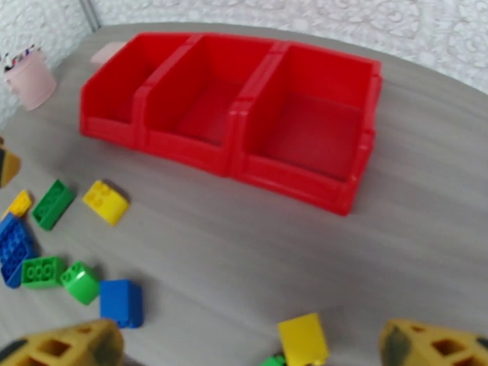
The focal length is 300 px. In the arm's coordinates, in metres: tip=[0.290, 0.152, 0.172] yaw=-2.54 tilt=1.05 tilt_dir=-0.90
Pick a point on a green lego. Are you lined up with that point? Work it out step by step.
Green lego: pixel (49, 209)
Spot straight below the gripper: (280, 353)
Error right in the picture: about -0.280 m
Error up in the picture: about 0.141 m
Picture right, in the arm's axes = (cos(yaw), sin(yaw)) = (cos(-2.54), sin(-2.54)) = (-0.824, -0.566)
Picture up, in the arm's axes = (-sin(yaw), cos(yaw)) = (0.566, -0.824)
Move = error right * picture right + error up * picture up = -0.280 * (-0.824, -0.566) + 0.141 * (0.566, -0.824) = (0.311, 0.042) m
New position = tip + move = (0.290, 0.152) + (0.311, 0.042) = (0.601, 0.194) m
Length of the move = sqrt(0.311^2 + 0.042^2) = 0.314 m
Lined up (within 0.02 m)? 0.314 >= 0.02, so no
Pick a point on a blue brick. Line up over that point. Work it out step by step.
Blue brick: pixel (120, 296)
Spot straight below the gripper: (280, 353)
Error right in the picture: about -0.138 m
Error up in the picture: about 0.043 m
Picture right, in the arm's axes = (cos(yaw), sin(yaw)) = (cos(-2.54), sin(-2.54)) = (-0.824, -0.566)
Picture up, in the arm's axes = (-sin(yaw), cos(yaw)) = (0.566, -0.824)
Move = error right * picture right + error up * picture up = -0.138 * (-0.824, -0.566) + 0.043 * (0.566, -0.824) = (0.138, 0.043) m
New position = tip + move = (0.290, 0.152) + (0.138, 0.043) = (0.428, 0.195) m
Length of the move = sqrt(0.138^2 + 0.043^2) = 0.145 m
Lined up already (within 0.02 m)? 0.145 >= 0.02, so no
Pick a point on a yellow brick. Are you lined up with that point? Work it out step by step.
Yellow brick: pixel (303, 339)
Spot straight below the gripper: (280, 353)
Error right in the picture: about 0.020 m
Error up in the picture: about 0.009 m
Picture right, in the arm's axes = (cos(yaw), sin(yaw)) = (cos(-2.54), sin(-2.54)) = (-0.824, -0.566)
Picture up, in the arm's axes = (-sin(yaw), cos(yaw)) = (0.566, -0.824)
Move = error right * picture right + error up * picture up = 0.020 * (-0.824, -0.566) + 0.009 * (0.566, -0.824) = (-0.011, -0.019) m
New position = tip + move = (0.290, 0.152) + (-0.011, -0.019) = (0.279, 0.133) m
Length of the move = sqrt((-0.011)^2 + (-0.019)^2) = 0.022 m
Lined up (within 0.02 m)? 0.022 >= 0.02, so no
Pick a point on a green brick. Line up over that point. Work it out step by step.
Green brick: pixel (40, 272)
Spot straight below the gripper: (280, 353)
Error right in the picture: about -0.274 m
Error up in the picture: about 0.061 m
Picture right, in the arm's axes = (cos(yaw), sin(yaw)) = (cos(-2.54), sin(-2.54)) = (-0.824, -0.566)
Picture up, in the arm's axes = (-sin(yaw), cos(yaw)) = (0.566, -0.824)
Move = error right * picture right + error up * picture up = -0.274 * (-0.824, -0.566) + 0.061 * (0.566, -0.824) = (0.260, 0.105) m
New position = tip + move = (0.290, 0.152) + (0.260, 0.105) = (0.550, 0.257) m
Length of the move = sqrt(0.260^2 + 0.105^2) = 0.280 m
Lined up already (within 0.02 m)? 0.280 >= 0.02, so no
